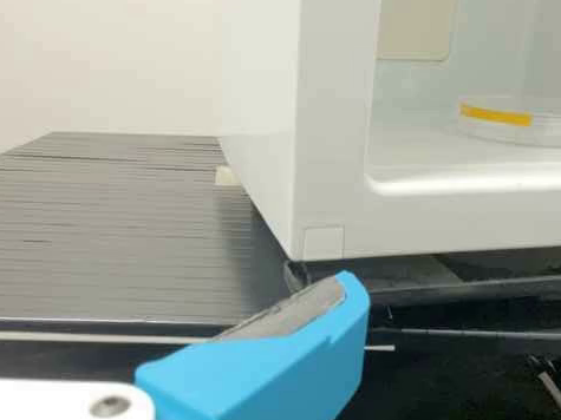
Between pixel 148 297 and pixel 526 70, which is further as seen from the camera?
pixel 526 70

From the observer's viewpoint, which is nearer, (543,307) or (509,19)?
(543,307)

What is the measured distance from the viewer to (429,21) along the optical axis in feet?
1.59

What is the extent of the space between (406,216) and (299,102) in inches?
2.89

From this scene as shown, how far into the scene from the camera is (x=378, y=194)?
0.778 feet

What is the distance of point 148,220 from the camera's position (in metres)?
0.42

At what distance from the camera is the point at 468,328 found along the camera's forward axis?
10.73 inches

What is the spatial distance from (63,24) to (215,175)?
0.51 m

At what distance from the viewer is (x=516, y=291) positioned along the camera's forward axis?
0.910 feet

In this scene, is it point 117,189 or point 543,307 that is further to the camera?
point 117,189

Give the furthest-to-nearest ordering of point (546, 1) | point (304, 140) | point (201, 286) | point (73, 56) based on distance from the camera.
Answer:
point (73, 56)
point (546, 1)
point (201, 286)
point (304, 140)

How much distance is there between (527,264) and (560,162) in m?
0.06

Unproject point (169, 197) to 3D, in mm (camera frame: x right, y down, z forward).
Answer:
(-101, -11, 485)

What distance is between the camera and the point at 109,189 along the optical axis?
50.1 centimetres

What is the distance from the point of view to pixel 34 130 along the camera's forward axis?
3.096ft

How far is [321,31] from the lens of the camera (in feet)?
0.69

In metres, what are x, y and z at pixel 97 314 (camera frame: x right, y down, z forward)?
(-0.098, 0.056, 0.286)

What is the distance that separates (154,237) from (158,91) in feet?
1.94

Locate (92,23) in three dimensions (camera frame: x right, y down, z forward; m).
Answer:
(-0.310, -0.309, 0.889)

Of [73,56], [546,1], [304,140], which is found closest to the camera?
[304,140]

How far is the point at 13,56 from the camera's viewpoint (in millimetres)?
904

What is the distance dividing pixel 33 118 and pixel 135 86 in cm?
19.1

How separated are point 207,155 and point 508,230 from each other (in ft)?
1.51
